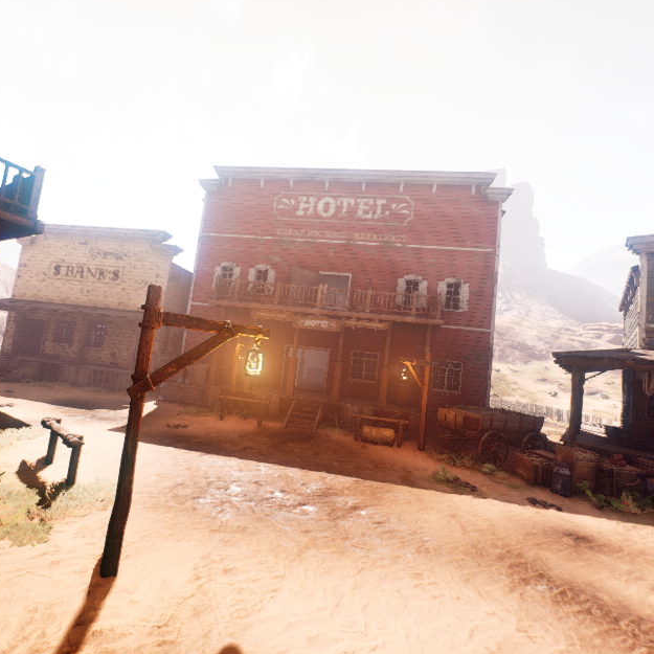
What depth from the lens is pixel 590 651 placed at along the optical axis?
11.5 feet

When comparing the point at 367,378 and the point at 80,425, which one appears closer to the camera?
the point at 80,425

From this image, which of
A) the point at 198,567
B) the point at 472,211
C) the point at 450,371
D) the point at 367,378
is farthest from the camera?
the point at 367,378

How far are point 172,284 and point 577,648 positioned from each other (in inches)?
809

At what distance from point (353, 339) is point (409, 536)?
12.0 m

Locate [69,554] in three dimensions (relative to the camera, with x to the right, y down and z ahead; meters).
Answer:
(-3.17, 2.80, 4.13)

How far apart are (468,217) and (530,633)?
55.3ft

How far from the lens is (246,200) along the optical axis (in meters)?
19.0

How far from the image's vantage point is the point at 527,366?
45049 mm

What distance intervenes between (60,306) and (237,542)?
1966 centimetres

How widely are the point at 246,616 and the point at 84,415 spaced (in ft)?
34.4

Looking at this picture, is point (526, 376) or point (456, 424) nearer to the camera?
point (456, 424)

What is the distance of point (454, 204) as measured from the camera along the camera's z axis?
17212 mm

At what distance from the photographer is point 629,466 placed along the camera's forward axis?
28.8 feet

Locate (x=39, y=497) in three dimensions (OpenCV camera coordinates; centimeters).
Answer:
(-444, 263, 517)

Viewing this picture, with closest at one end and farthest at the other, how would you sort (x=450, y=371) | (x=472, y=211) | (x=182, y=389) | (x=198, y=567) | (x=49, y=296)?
(x=198, y=567)
(x=182, y=389)
(x=472, y=211)
(x=49, y=296)
(x=450, y=371)

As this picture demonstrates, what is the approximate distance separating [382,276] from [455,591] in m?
14.5

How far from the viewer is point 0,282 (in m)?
51.7

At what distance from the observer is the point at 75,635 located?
302 cm

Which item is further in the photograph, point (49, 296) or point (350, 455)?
point (49, 296)

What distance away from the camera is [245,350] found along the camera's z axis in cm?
1811

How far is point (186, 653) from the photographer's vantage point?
2967 mm

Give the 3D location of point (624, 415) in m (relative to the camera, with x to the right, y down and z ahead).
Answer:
(13.77, 4.10, 15.46)
